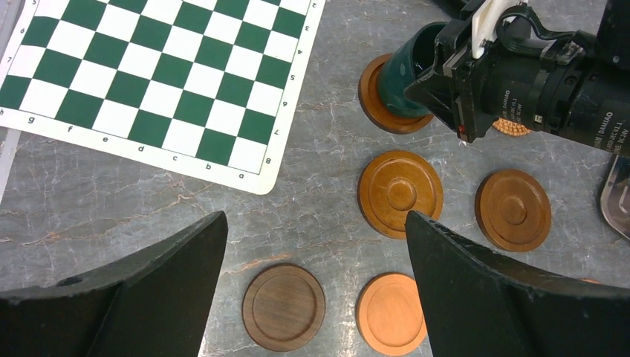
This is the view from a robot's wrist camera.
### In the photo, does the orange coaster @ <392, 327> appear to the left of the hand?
nope

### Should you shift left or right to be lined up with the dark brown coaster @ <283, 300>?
Horizontally, the dark brown coaster @ <283, 300> is offset from the gripper to the left.

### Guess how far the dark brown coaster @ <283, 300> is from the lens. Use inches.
The range from the camera to the dark brown coaster @ <283, 300> is 13.6 in.

